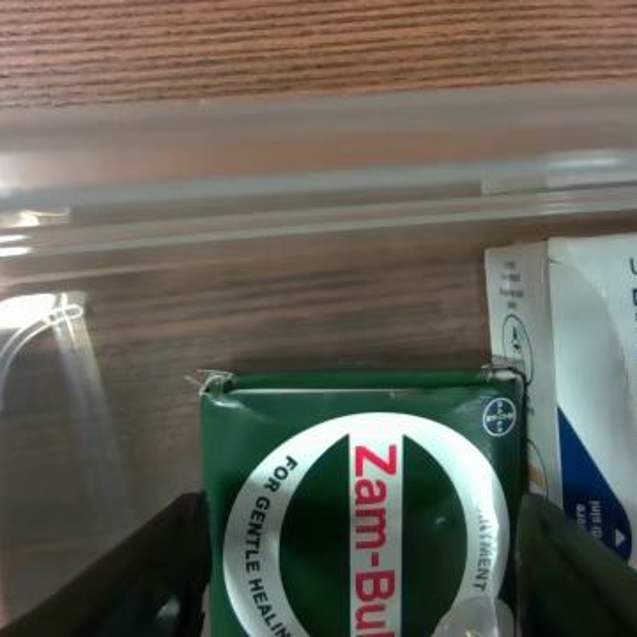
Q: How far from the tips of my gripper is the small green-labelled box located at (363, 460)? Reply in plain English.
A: Straight-line range from the fingertips to the small green-labelled box located at (363, 460): 0.010 m.
